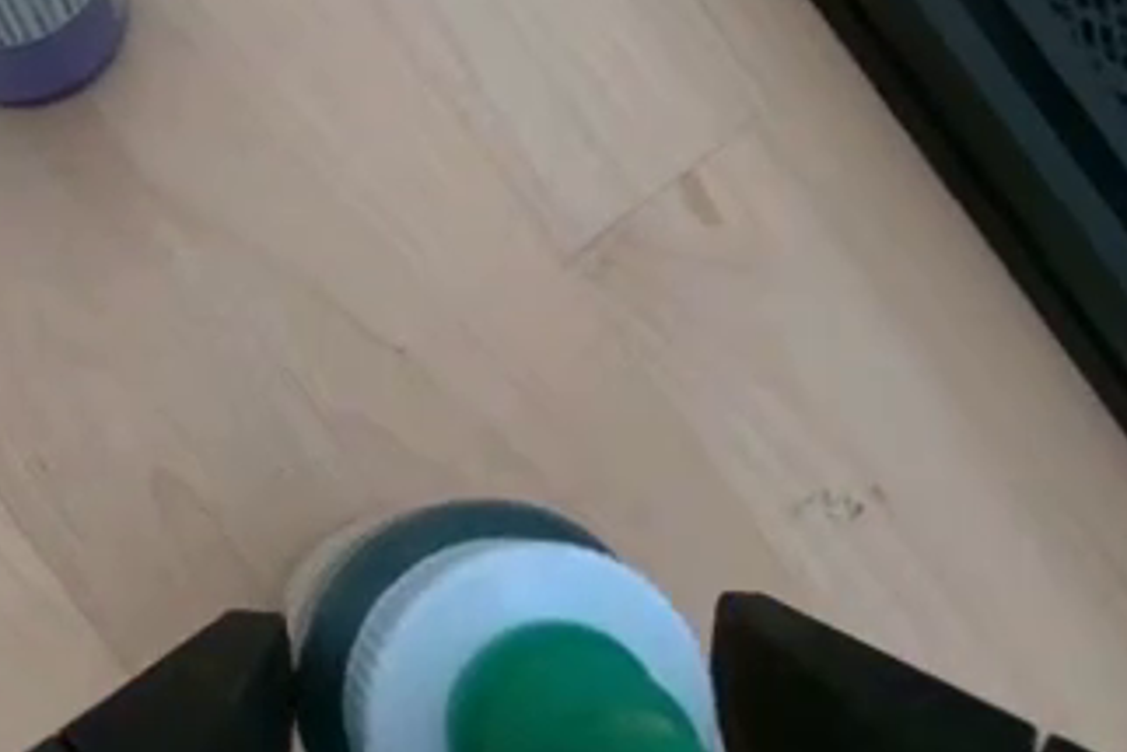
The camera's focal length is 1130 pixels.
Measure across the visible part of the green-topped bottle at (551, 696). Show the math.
Real span ≈ 3.3 cm
Edge pixels: (305, 742), (704, 669)
Span in pixels = sqrt((704 - 305)^2 + (742 - 669)^2) = 406 px
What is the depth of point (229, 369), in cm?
17.3
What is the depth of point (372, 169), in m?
0.180
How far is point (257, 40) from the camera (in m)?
0.181
